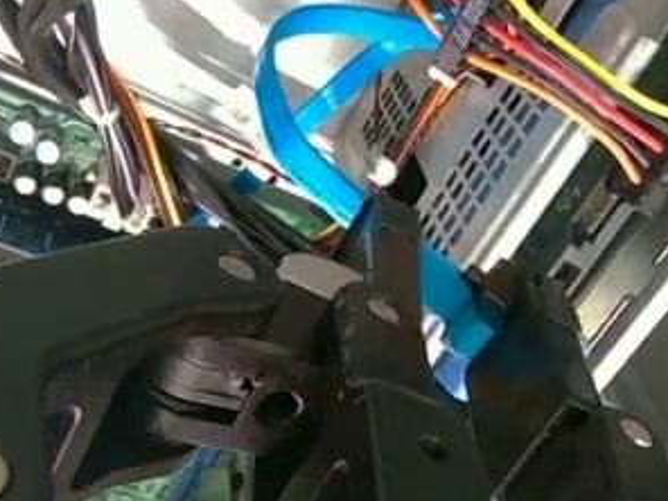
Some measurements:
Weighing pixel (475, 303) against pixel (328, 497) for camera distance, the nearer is pixel (328, 497).
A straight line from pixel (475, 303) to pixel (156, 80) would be 197 mm long.
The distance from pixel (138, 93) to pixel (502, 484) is 230 mm.
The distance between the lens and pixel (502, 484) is 127 mm.
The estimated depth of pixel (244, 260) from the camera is 117 mm.
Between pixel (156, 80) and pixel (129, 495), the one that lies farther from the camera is pixel (129, 495).
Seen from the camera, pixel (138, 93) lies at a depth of 319 mm.
